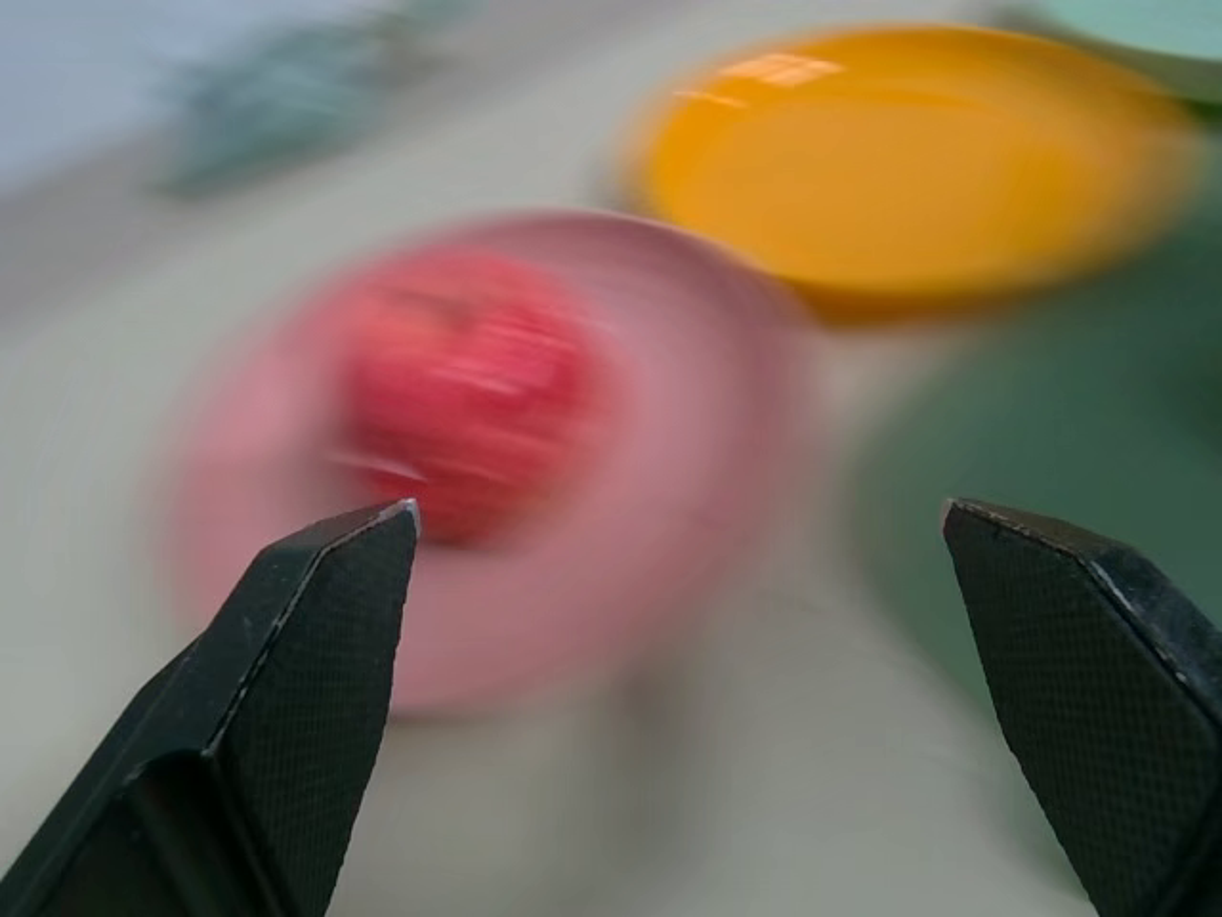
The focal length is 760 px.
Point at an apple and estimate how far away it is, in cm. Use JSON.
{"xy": [468, 381], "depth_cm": 18.9}
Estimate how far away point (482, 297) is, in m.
0.20
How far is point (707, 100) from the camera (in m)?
0.35
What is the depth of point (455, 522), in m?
0.21
